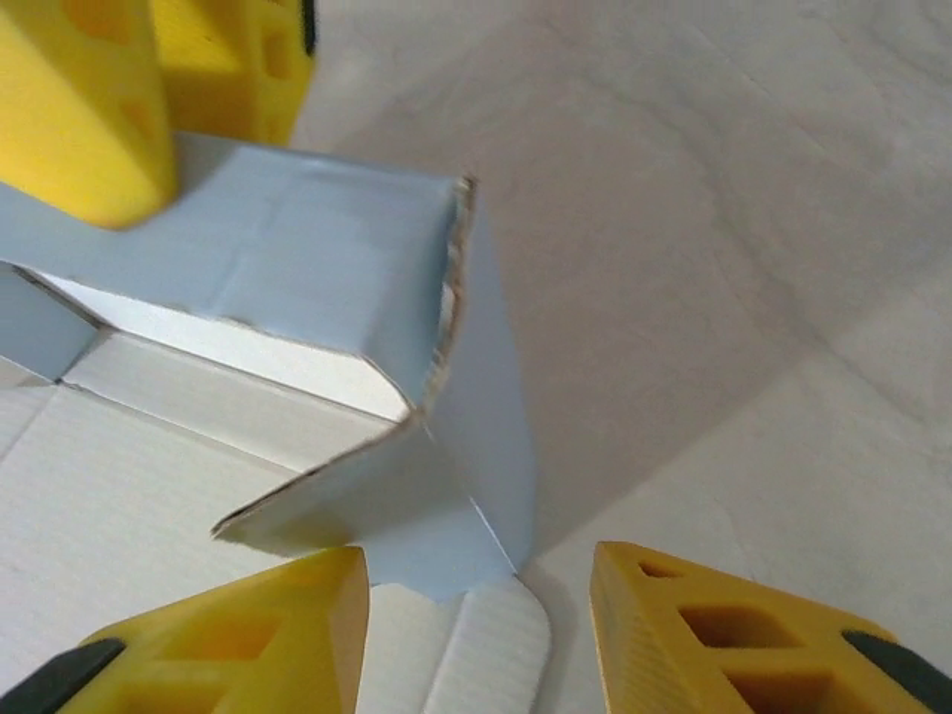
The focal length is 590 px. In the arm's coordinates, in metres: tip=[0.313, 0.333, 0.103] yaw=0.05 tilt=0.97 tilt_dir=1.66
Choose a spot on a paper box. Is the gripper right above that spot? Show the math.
Paper box: at (332, 278)
Spot straight below the gripper: (500, 628)
Offset right in the image ≈ -0.016 m
Offset up in the image ≈ 0.032 m
Image right, in the arm's axes = (cos(yaw), sin(yaw)) = (cos(0.05), sin(0.05)) = (0.999, 0.050)
Image up, in the arm's axes = (-sin(yaw), cos(yaw)) = (-0.050, 0.999)
Move = offset right × image right + offset up × image up = -0.016 × (0.999, 0.050) + 0.032 × (-0.050, 0.999) = (-0.018, 0.031) m
Goal = tip + move = (0.313, 0.333) + (-0.018, 0.031) = (0.295, 0.364) m
Distance to move = √((-0.018)² + 0.031²) = 0.036 m
Lined up (within 0.02 m)? 0.036 ≥ 0.02, so no
